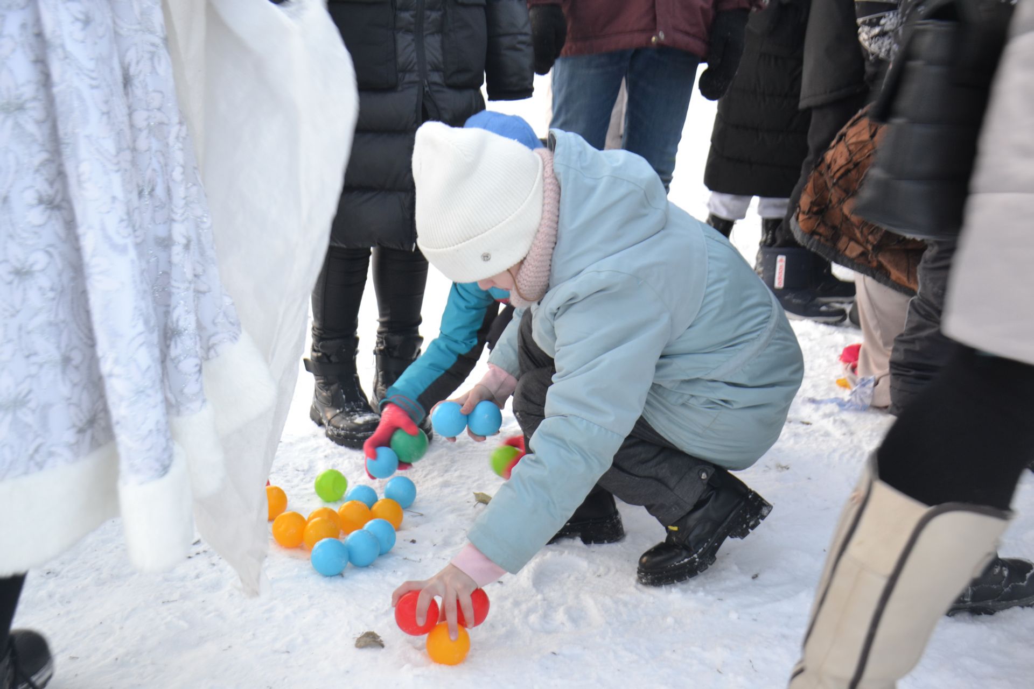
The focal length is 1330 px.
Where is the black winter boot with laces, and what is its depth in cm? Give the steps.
Location: (339, 393)
Edges: (326, 340), (354, 447)
Size in the image = √((354 − 326)² + (447 − 340)²) = 111 px
True size ≈ 22.2 cm
Depth = focal length × true size ÷ size in the image = 1330 × 22.2 ÷ 111 = 266.0 cm
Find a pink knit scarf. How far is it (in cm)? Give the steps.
Location: (541, 241)
Edges: (524, 307), (551, 152)
Size in the image = √((551 − 524)² + (307 − 152)²) = 157 px
True size ≈ 23.7 cm
Depth = focal length × true size ÷ size in the image = 1330 × 23.7 ÷ 157 = 200.8 cm
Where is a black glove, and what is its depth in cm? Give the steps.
Location: (723, 53)
Edges: (711, 99), (735, 9)
Size in the image = √((735 − 711)² + (99 − 9)²) = 93 px
True size ≈ 21.4 cm
Depth = focal length × true size ÷ size in the image = 1330 × 21.4 ÷ 93 = 306.0 cm
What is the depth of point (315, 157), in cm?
175.5
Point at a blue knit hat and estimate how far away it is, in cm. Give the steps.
Location: (504, 127)
Edges: (470, 115), (541, 141)
Size in the image = √((541 − 470)² + (141 − 115)²) = 76 px
True size ≈ 13.2 cm
Depth = focal length × true size ÷ size in the image = 1330 × 13.2 ÷ 76 = 231.0 cm
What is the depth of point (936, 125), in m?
1.482
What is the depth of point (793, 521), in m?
2.309
